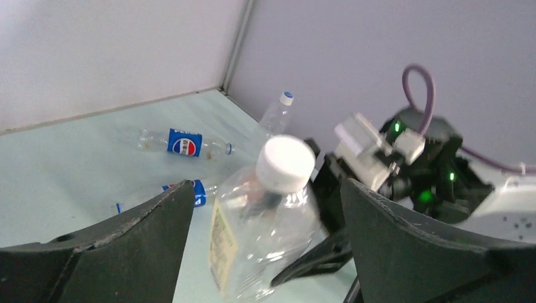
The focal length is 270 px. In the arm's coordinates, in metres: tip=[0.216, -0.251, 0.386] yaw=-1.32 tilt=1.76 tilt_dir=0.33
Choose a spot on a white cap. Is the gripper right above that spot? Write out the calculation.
White cap: at (285, 162)
Where the gripper would land: below the image
Offset right in the image ≈ 0.018 m
Offset up in the image ≈ 0.038 m
Image right, in the arm's axes = (cos(yaw), sin(yaw)) = (cos(-1.32), sin(-1.32)) = (0.248, -0.969)
Image up, in the arm's axes = (-sin(yaw), cos(yaw)) = (0.969, 0.248)
Move = offset right × image right + offset up × image up = 0.018 × (0.248, -0.969) + 0.038 × (0.969, 0.248) = (0.041, -0.008) m
Target = tip + move = (0.216, -0.251) + (0.041, -0.008) = (0.257, -0.259) m
Length of the move = √(0.041² + (-0.008)²) = 0.042 m
Lined up (within 0.02 m)? 0.042 ≥ 0.02, so no
